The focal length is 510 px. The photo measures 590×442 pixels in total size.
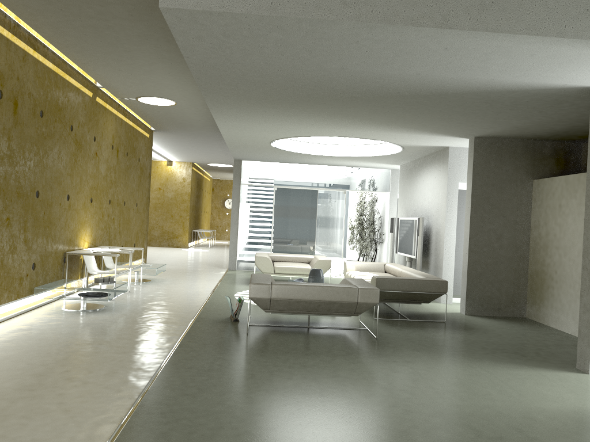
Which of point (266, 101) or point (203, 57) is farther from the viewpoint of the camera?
point (266, 101)

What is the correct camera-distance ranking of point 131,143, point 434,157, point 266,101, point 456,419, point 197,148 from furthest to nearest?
point 197,148
point 131,143
point 434,157
point 266,101
point 456,419

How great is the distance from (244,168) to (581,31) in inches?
372

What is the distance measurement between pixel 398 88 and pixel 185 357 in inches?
133

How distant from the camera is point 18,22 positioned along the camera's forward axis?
18.5ft

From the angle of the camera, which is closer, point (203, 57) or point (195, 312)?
point (203, 57)

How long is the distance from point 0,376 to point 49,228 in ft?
10.7

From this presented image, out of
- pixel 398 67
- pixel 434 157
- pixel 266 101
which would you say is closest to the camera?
pixel 398 67

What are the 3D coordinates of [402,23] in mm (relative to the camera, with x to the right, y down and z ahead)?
(753, -1382, 3579)

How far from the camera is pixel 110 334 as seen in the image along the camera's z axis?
5366 millimetres

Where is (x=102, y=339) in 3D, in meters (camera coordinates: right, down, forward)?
(-1.93, 1.19, 5.13)

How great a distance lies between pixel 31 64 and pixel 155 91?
101 inches

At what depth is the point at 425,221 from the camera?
9826 mm

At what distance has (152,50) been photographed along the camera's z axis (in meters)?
6.33

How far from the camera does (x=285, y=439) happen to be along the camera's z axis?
9.91 ft

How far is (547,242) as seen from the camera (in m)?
7.31

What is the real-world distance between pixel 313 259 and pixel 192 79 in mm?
4483

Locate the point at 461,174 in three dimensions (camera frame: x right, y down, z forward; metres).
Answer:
(2.85, -0.80, 8.77)

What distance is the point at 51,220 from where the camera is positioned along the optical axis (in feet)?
22.3

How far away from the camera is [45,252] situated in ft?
21.9

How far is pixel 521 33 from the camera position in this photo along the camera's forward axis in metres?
3.63

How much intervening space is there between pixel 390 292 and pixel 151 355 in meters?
3.56

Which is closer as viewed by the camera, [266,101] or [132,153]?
[266,101]
